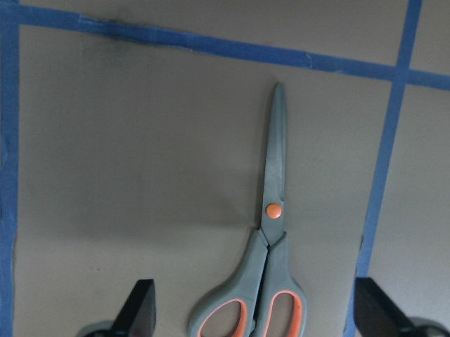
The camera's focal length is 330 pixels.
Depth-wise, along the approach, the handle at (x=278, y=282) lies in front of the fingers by 2.4 in.
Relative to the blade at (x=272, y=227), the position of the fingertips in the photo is lower.
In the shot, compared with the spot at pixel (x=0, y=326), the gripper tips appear higher.
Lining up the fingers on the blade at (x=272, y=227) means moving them 0.7 in right and 0.5 in up.
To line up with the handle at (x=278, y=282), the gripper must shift right.
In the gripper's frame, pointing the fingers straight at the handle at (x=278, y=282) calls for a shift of 0.9 in right and 1.1 in down.
